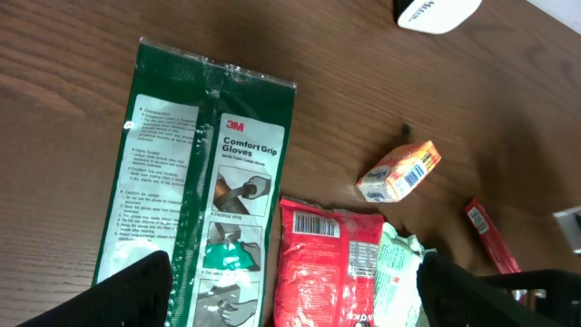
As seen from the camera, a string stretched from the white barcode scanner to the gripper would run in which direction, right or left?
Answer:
Left
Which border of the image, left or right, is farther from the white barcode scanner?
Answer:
Left
